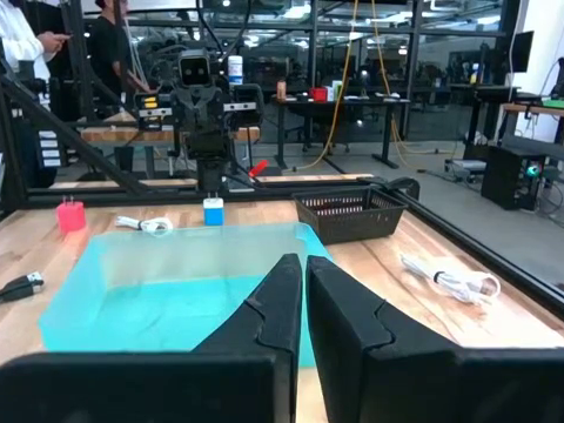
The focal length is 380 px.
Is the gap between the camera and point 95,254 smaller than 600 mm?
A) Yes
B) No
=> A)
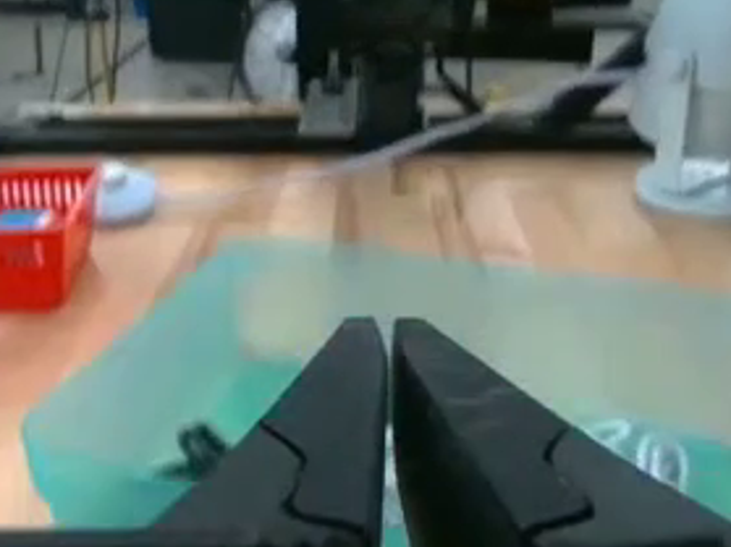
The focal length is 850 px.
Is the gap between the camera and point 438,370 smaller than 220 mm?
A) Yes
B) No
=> A)
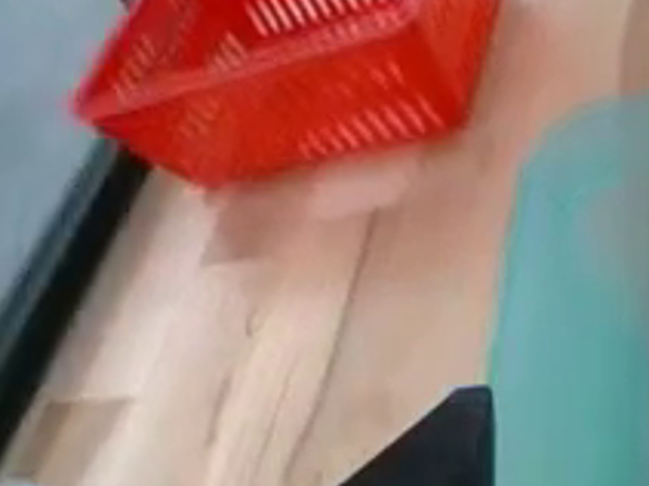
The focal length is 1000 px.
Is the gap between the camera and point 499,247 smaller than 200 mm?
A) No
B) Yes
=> A)
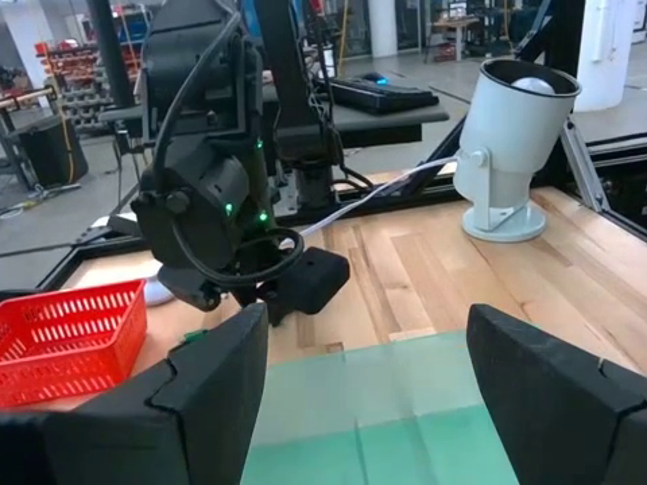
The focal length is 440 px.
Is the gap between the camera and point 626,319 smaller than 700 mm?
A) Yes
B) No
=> A)
